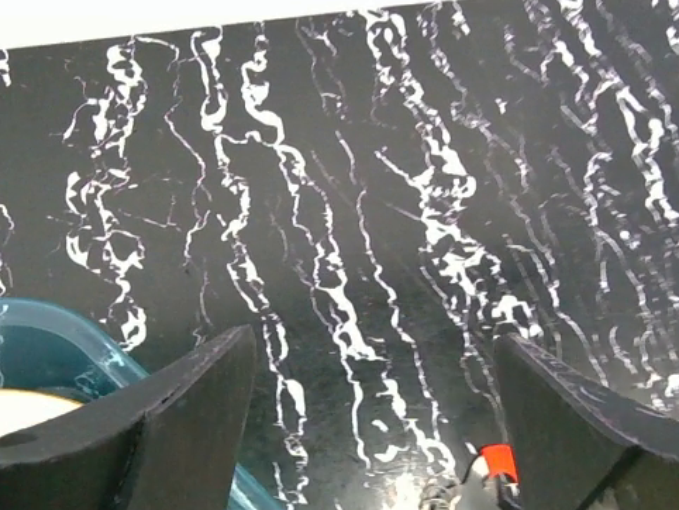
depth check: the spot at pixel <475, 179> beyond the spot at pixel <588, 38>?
no
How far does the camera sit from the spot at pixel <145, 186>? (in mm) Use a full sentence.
In camera coordinates, the spot at pixel <145, 186> has a depth of 446 millimetres.
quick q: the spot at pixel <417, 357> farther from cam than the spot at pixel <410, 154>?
no
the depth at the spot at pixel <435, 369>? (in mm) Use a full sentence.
Looking through the camera, the spot at pixel <435, 369> is about 413 millimetres away.
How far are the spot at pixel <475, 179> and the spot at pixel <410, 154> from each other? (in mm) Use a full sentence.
The estimated distance from the spot at pixel <410, 154> to the spot at pixel <475, 179> is 61 millimetres.
